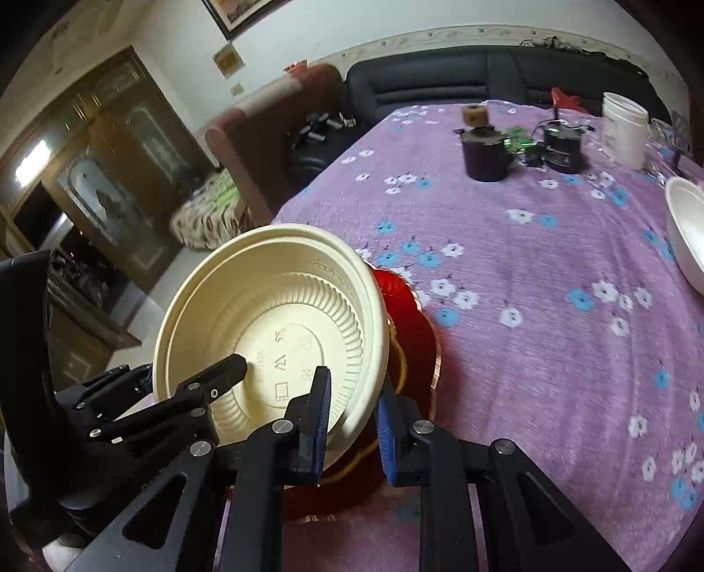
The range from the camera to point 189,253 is 2.370 metres.
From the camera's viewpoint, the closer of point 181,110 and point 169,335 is point 169,335.
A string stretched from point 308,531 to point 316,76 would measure 1.808 metres.
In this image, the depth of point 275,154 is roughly 1.169 metres.
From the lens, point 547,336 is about 0.159 metres away.
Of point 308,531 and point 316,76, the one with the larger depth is point 316,76.
